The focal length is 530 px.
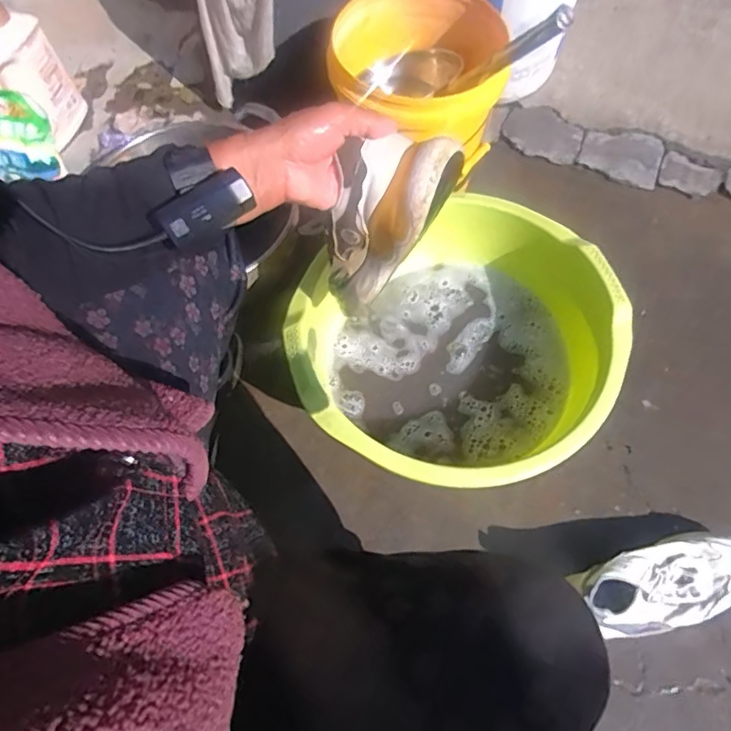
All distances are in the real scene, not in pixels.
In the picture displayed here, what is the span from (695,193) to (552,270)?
466 millimetres

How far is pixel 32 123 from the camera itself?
2.935ft

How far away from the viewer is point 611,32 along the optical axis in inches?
44.60

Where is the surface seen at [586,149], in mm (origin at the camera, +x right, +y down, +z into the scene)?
(428, -417, 1032)

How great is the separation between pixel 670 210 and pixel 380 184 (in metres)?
0.755

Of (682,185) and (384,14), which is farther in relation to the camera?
(682,185)

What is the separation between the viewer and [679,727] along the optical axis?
2.155 ft

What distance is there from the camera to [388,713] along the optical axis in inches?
12.85

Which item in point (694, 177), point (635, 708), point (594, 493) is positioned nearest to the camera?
point (635, 708)

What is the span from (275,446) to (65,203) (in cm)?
48.1

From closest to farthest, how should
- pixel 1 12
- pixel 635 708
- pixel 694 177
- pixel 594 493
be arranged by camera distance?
pixel 635 708
pixel 594 493
pixel 1 12
pixel 694 177

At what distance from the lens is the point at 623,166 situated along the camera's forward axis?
1.023m

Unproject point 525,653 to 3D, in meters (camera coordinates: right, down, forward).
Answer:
(0.088, 0.158, 0.294)

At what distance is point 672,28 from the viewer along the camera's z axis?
117.0 cm

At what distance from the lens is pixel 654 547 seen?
67.5 centimetres

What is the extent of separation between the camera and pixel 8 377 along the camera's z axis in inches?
9.80

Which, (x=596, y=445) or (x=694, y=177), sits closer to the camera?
(x=596, y=445)

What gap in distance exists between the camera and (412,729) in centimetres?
31.8

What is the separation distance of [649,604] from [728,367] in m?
0.406

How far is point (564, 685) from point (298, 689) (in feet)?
0.560

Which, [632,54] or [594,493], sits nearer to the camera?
[594,493]

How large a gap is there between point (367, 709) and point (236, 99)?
3.491 feet

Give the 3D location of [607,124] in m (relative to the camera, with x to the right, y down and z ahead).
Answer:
(0.485, -0.483, 1.071)
